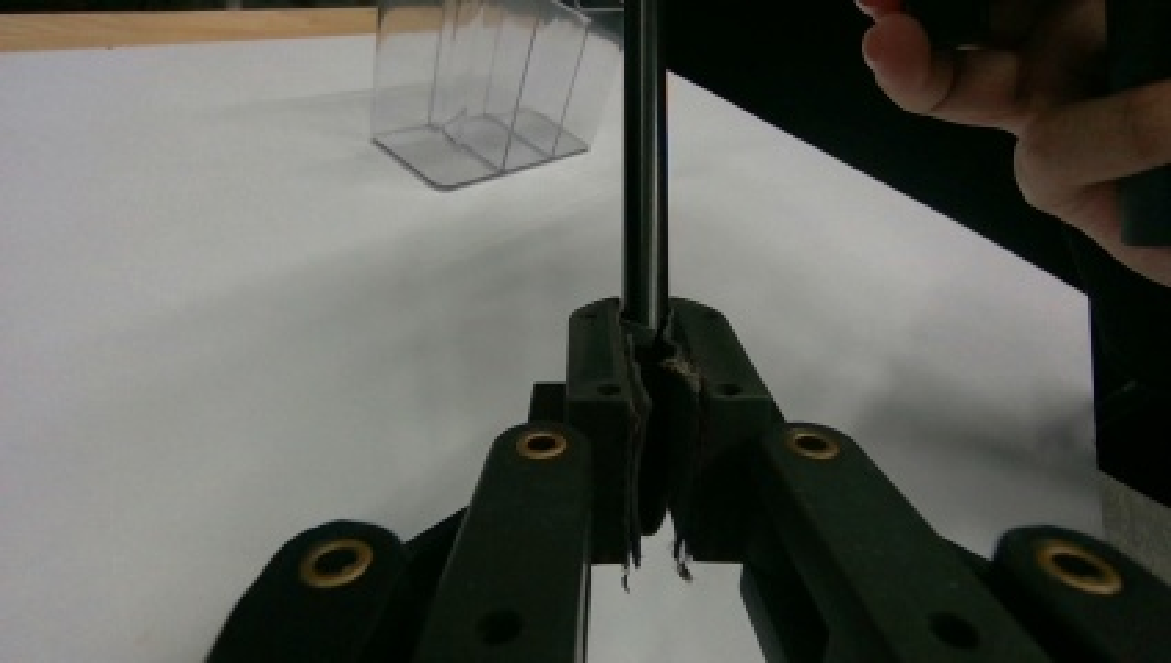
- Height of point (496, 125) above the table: 2.9 cm
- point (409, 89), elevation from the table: 3.5 cm
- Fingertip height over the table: 8.8 cm
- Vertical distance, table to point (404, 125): 1.6 cm
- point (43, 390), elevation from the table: 0.0 cm
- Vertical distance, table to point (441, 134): 2.0 cm
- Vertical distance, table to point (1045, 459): 0.0 cm
